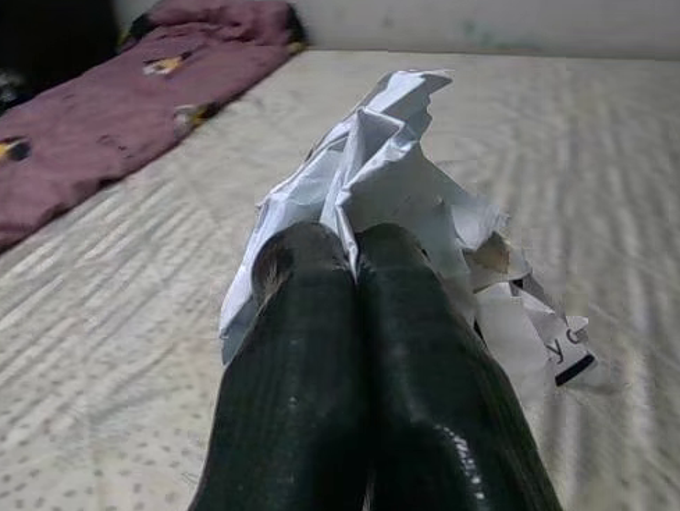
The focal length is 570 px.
Tell me whether the point at (476, 300) is closer to the camera than the point at (49, 486).
A: No B: Yes
B
Tell me whether the point at (626, 247) is closer to the camera than the point at (125, 354).
A: No B: Yes
A
Tell me whether the point at (167, 437) is closer to the camera than the point at (394, 131).
A: No B: Yes
A
Measure how far the point at (394, 131) and the point at (167, 437) are from each other.
A: 77.7 inches B: 27.8 inches C: 46.5 inches D: 16.6 inches
D
